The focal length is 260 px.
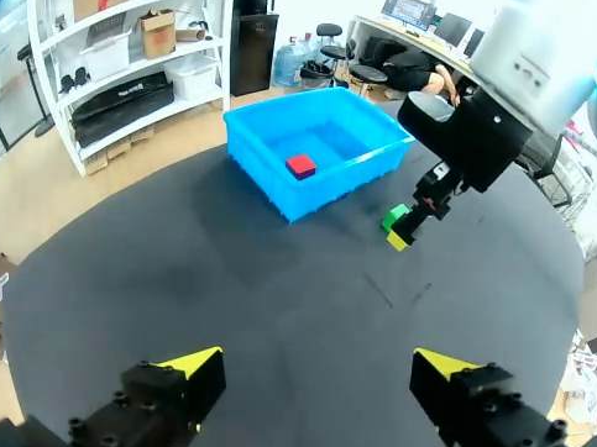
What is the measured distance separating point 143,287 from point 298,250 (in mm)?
180

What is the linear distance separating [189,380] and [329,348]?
18.8 centimetres

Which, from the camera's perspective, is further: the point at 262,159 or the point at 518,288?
the point at 518,288

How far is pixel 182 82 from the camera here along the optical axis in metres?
1.385

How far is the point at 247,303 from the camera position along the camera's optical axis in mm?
248

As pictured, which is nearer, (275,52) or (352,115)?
(352,115)

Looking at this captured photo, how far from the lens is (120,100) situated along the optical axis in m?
1.224

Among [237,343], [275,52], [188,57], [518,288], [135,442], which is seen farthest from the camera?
[275,52]

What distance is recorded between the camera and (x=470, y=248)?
0.333 m

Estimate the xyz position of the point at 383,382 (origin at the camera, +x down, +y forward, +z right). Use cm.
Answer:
(15.6, 21.2, 8.3)

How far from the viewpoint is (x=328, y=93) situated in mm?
399

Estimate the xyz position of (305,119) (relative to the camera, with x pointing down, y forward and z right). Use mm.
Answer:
(-176, 414, 10)

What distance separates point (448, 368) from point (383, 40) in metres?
2.938

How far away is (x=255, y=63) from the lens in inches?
67.27

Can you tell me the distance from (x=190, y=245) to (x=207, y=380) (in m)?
0.219

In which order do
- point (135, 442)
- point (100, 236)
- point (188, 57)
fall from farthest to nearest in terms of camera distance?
point (188, 57)
point (100, 236)
point (135, 442)

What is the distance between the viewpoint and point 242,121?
33.9cm

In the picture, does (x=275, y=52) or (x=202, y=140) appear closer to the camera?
(x=202, y=140)

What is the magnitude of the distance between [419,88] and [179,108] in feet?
5.748

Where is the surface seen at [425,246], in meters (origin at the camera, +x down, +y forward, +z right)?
(0.028, 0.321, 0.171)

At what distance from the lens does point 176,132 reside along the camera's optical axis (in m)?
1.537

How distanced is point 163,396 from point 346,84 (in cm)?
263.2

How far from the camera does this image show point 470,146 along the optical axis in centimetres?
17.2
